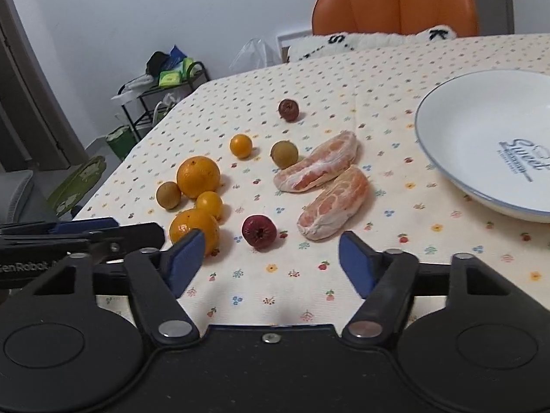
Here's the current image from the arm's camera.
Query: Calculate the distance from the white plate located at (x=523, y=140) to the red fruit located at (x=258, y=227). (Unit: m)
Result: ~0.238 m
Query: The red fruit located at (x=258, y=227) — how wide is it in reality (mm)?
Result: ~25 mm
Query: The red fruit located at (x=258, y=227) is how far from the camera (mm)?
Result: ~225 mm
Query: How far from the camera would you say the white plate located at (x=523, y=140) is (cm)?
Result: ~22.0 cm
